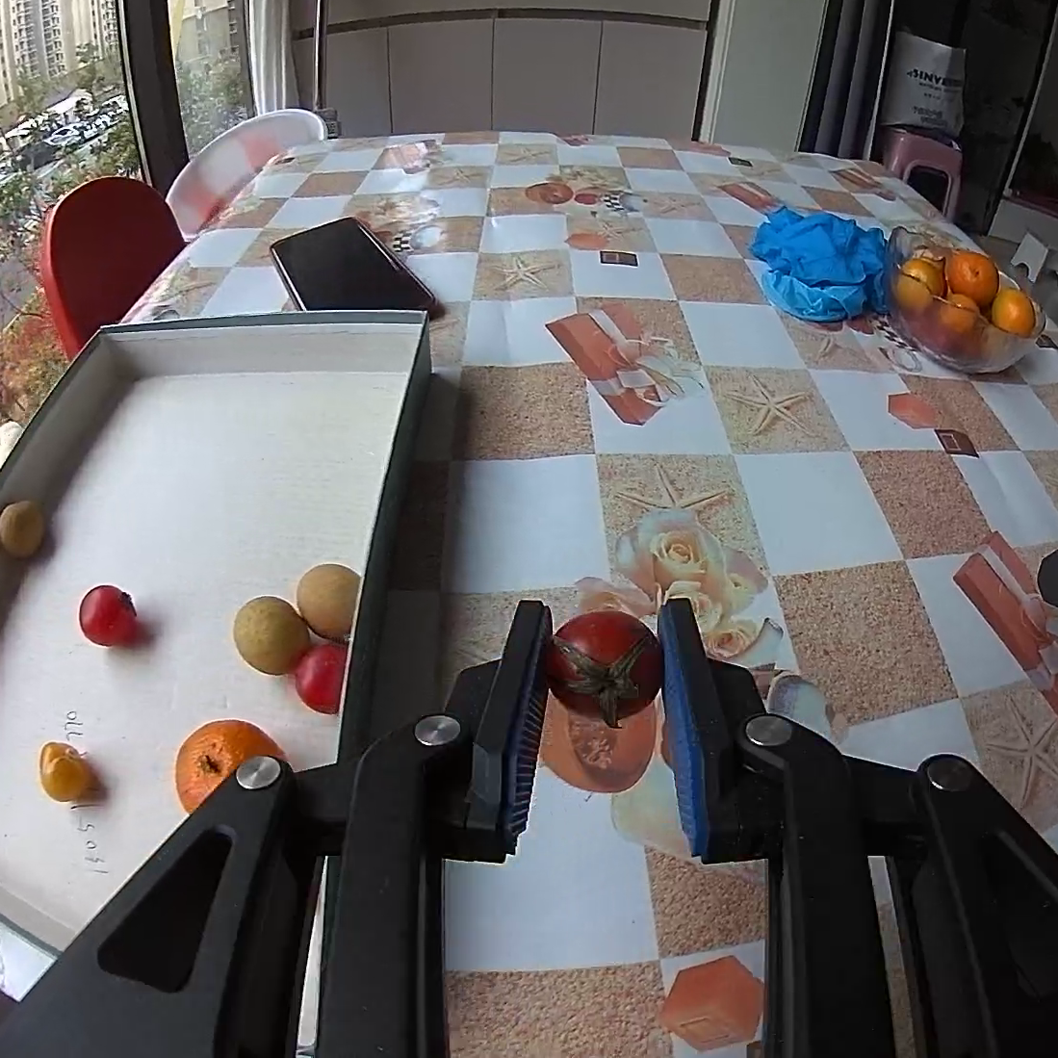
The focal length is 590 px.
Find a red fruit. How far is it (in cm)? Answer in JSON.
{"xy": [606, 656], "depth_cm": 10.6}
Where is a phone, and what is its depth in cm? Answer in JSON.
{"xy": [334, 265], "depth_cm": 34.7}
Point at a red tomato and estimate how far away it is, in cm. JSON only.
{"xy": [322, 664], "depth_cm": 15.9}
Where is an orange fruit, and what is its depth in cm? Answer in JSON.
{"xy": [970, 273], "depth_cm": 33.6}
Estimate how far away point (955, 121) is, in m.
1.376
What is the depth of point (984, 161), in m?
1.750
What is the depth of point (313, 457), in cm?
23.9
